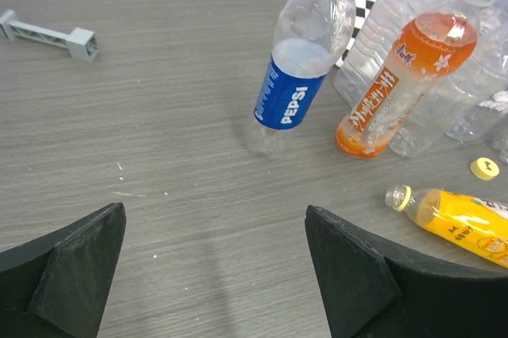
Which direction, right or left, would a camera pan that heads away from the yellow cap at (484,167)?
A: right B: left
B
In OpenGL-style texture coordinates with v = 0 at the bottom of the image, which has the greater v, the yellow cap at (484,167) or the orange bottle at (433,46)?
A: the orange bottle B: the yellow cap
A
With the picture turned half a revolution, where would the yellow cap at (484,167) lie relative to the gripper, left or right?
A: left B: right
A
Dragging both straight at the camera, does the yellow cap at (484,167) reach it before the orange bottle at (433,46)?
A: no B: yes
A
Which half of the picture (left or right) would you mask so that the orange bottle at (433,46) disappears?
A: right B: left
A
